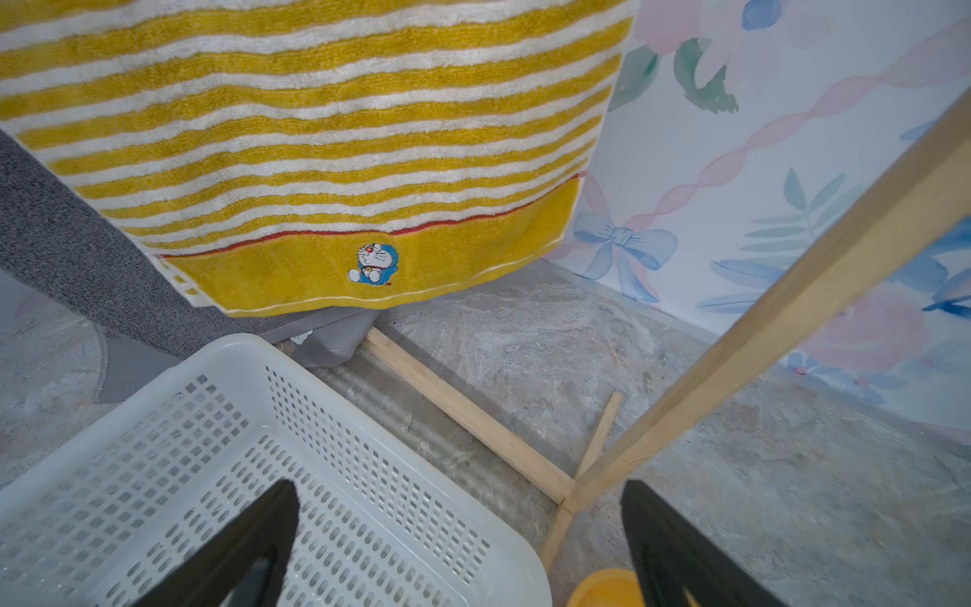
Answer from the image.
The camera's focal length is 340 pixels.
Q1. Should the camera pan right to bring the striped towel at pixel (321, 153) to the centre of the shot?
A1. no

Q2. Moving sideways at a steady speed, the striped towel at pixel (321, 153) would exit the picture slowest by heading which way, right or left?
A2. right

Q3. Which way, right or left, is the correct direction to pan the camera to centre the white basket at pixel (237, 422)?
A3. left

